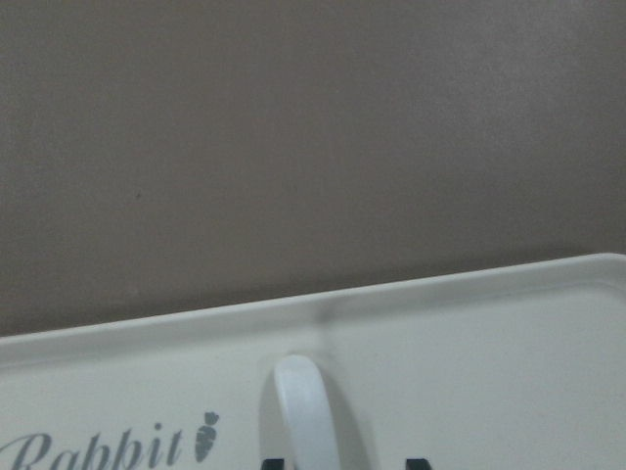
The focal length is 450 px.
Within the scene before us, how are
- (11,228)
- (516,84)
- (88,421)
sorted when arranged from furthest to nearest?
(516,84), (11,228), (88,421)

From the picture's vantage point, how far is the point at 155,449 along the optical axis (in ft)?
0.545

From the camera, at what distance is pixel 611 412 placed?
17.5 cm

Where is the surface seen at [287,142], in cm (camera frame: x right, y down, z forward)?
(-1.2, -4.3, 20.5)

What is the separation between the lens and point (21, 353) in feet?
0.558

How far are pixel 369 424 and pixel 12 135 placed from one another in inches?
7.70

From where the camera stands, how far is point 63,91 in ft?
0.683

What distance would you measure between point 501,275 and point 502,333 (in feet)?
0.077

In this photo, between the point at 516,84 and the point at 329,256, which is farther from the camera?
the point at 516,84

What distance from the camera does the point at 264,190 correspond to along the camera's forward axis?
7.79 inches

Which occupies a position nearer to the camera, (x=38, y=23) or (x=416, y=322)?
(x=416, y=322)

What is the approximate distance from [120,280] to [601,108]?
0.756 ft

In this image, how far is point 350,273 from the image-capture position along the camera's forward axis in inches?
7.44

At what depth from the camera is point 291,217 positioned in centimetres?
19.5

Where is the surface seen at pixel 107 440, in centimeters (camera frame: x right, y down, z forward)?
(-7.6, 7.4, 16.7)

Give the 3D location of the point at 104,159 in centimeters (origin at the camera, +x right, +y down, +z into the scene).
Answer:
(-9.2, -3.4, 20.0)

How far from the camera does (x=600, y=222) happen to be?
199mm

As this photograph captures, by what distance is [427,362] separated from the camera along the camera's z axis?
178 millimetres

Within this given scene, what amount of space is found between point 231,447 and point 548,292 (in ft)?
0.459

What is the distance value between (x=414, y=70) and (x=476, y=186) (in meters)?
0.064

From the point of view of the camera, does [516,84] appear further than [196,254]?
Yes

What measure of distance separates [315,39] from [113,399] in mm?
181

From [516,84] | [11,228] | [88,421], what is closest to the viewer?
[88,421]
